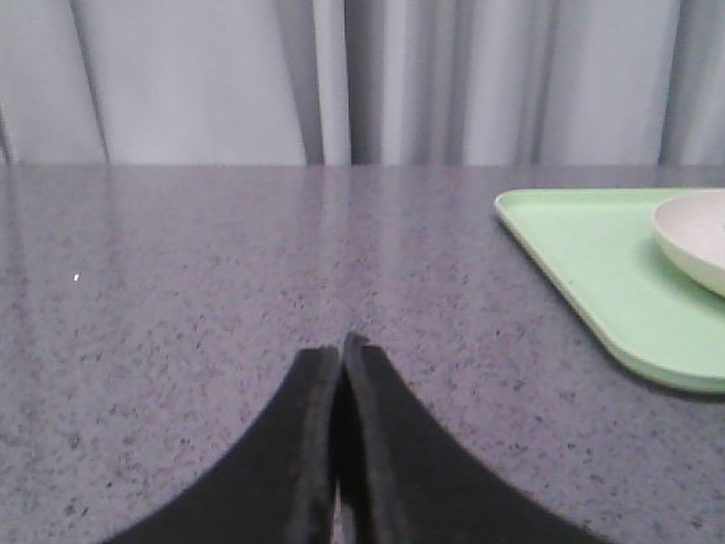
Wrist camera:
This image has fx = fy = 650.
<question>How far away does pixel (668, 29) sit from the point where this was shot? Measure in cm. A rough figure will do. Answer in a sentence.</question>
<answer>From the lens, pixel (668, 29) is about 61 centimetres away.</answer>
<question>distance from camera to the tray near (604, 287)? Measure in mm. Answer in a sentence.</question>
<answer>The range from the camera to the tray near (604, 287) is 376 millimetres.</answer>
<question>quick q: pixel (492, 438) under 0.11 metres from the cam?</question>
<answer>no</answer>
